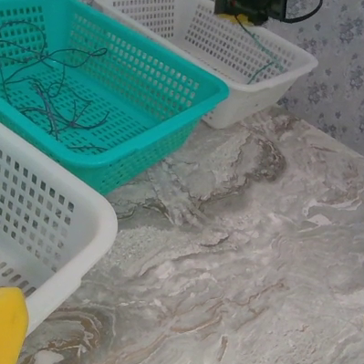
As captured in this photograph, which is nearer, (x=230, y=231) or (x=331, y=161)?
(x=230, y=231)

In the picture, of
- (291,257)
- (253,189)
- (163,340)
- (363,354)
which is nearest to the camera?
(163,340)

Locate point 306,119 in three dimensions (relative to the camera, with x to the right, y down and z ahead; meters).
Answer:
(0.263, -0.133, 0.748)

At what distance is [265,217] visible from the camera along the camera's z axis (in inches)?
18.07

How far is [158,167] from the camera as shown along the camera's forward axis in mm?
481

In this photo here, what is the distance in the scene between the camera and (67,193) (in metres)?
0.28

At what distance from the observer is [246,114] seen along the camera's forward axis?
23.77 inches

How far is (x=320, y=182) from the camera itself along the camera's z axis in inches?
21.37

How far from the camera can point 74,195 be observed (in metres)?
0.28

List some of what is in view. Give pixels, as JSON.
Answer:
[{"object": "teal basket", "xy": [159, 142]}]

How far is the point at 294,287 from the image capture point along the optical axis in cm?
38.9

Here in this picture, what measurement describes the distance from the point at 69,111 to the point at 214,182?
0.23 m

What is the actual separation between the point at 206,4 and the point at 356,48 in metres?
0.31

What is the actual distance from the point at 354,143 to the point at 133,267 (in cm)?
54.5

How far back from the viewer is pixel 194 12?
757 mm

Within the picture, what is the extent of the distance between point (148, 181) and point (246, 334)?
215 mm

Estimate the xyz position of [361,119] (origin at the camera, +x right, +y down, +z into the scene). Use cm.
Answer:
(34.5, -12.1, 67.6)

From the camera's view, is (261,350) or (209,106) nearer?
(261,350)
